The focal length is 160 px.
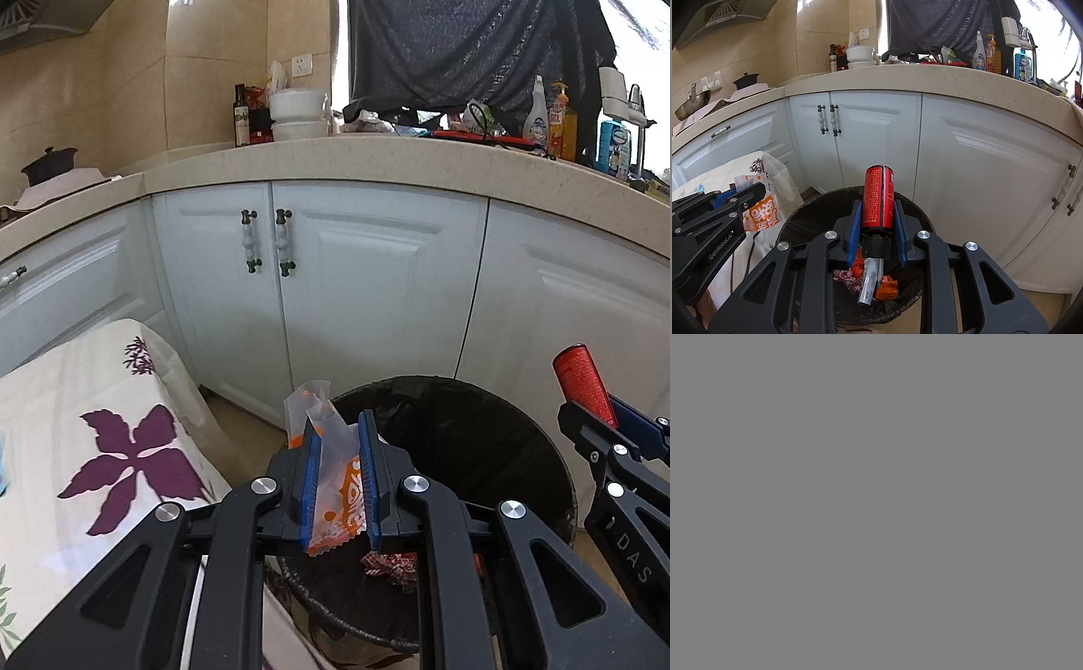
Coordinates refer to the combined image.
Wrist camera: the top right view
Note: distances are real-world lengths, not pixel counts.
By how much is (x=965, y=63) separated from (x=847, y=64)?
70.9 centimetres

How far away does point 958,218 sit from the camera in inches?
16.00

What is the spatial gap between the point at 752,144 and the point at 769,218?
0.756m

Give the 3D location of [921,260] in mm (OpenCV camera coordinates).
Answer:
(20, 45, 63)

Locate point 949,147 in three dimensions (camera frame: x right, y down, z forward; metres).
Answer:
(0.166, -0.043, 0.344)

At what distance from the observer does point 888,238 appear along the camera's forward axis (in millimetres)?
101

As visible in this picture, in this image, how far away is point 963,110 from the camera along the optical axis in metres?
0.278

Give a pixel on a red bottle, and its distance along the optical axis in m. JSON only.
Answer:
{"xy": [878, 198], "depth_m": 0.111}

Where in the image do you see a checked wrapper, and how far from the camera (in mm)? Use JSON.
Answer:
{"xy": [847, 277], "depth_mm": 261}

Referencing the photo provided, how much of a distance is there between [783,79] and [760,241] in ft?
3.748

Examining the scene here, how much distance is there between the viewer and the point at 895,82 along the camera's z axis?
0.326 m

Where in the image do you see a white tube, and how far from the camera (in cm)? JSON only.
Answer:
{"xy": [871, 280], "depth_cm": 25.6}

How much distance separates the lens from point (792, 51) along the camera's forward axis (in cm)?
69.6

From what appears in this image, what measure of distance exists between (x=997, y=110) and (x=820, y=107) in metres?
0.553

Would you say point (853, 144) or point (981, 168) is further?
point (853, 144)

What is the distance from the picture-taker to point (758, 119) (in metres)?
0.619

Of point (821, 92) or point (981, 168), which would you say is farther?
point (821, 92)

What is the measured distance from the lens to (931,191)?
43.3cm

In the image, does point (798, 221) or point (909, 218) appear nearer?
point (909, 218)

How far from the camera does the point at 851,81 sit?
0.401 meters
